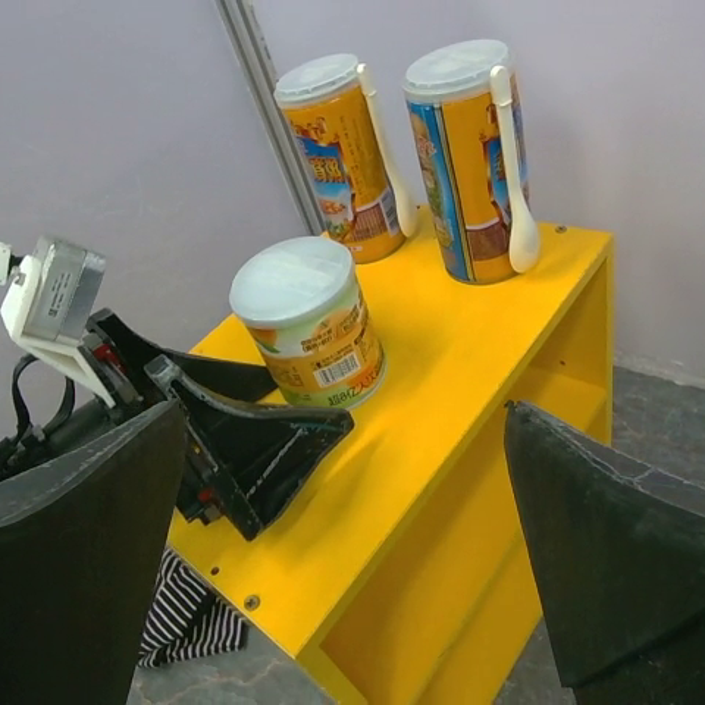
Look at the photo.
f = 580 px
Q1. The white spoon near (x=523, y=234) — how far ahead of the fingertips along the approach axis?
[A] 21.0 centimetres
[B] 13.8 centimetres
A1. A

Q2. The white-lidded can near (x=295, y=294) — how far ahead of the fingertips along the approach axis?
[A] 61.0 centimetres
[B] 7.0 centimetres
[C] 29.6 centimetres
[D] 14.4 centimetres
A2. D

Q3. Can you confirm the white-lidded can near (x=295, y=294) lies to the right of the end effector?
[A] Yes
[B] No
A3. B

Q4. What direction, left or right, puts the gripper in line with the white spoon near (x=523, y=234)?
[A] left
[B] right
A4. B

